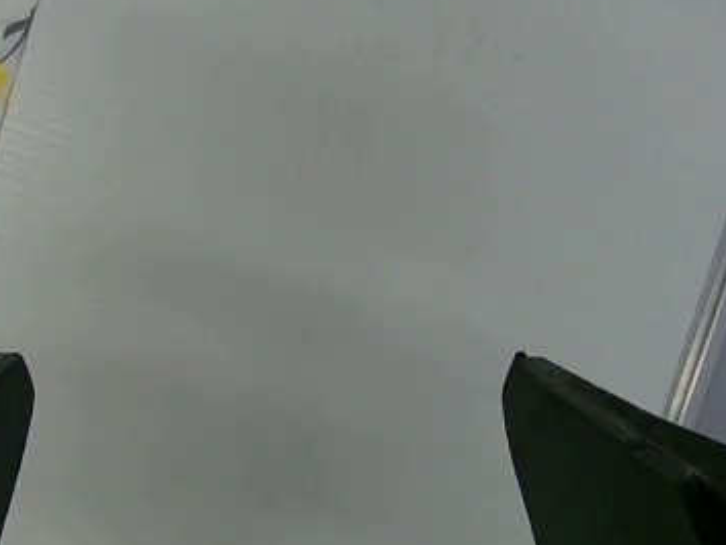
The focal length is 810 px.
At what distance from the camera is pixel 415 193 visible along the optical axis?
13.45 inches

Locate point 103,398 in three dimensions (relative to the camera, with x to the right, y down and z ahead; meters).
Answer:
(-0.099, 0.048, 0.300)

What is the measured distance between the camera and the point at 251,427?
323 millimetres

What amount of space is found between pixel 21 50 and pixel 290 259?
128mm

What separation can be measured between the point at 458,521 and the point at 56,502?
0.567ft

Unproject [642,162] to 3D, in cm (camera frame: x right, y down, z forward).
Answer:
(12.6, -5.0, 38.5)

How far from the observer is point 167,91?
0.30 metres

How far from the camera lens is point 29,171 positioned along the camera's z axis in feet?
0.92

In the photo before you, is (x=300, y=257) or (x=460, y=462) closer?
(x=300, y=257)

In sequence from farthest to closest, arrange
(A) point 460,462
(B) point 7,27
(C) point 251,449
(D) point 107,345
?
(A) point 460,462
(C) point 251,449
(D) point 107,345
(B) point 7,27

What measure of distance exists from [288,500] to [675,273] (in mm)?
210

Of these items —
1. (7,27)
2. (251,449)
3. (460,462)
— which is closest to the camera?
(7,27)

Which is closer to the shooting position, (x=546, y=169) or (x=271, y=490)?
(x=271, y=490)

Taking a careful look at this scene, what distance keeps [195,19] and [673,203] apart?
0.23 m

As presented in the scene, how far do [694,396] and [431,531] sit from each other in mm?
157

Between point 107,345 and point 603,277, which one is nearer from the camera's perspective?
point 107,345

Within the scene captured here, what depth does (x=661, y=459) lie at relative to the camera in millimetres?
96

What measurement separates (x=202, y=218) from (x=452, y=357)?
0.12 m

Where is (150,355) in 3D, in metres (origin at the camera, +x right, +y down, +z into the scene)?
(-0.082, 0.032, 0.305)

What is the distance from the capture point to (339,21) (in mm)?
322

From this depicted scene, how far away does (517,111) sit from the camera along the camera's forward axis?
357 mm

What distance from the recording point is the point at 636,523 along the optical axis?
3.94 inches

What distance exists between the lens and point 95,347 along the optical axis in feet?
0.97
